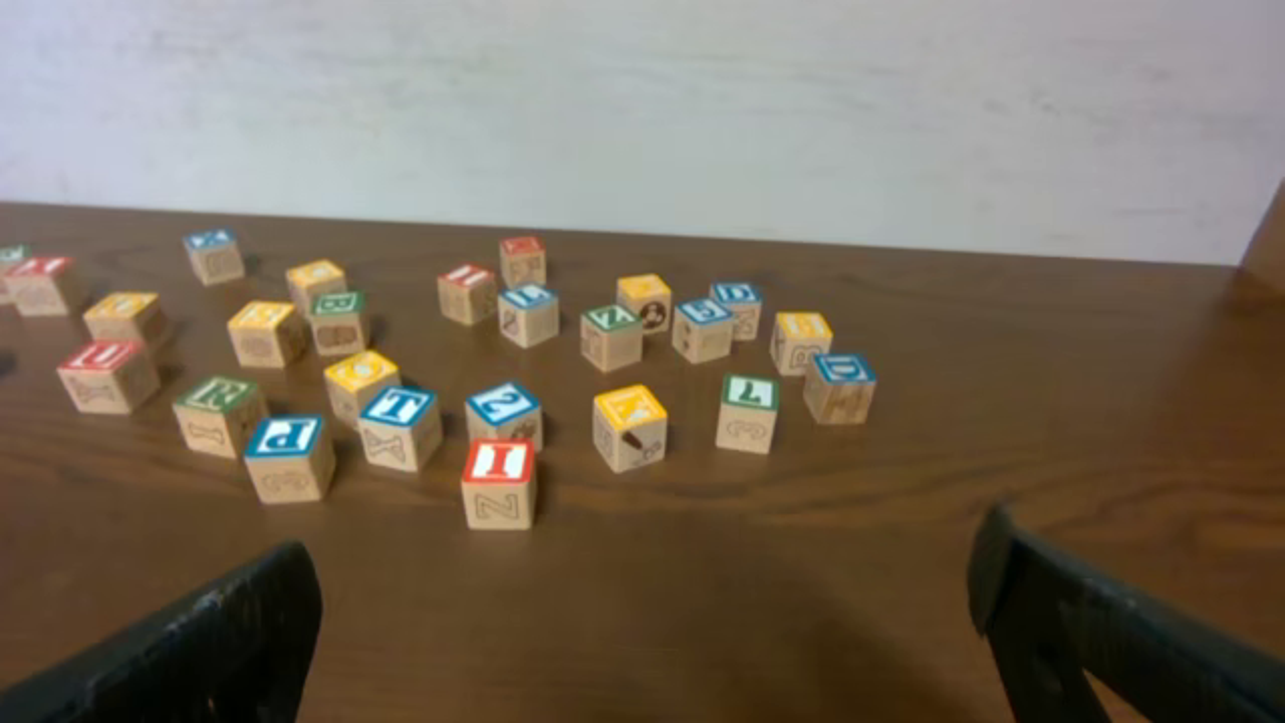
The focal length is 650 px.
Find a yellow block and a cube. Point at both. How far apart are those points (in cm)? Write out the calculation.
Yellow block: at (631, 408), depth ≈ 33.6 cm
Cube: at (292, 448), depth ≈ 30.0 cm
Gap in the image plane ≈ 15.8 cm
Depth gap = 33.6 - 30.0 = 3.6 cm
Distance = √(gap in the image plane² + depth gap²) = √(15.8² + 3.6²) = 16.2 cm
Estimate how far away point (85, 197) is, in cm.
60.4
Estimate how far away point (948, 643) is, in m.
0.262
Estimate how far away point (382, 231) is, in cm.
58.4
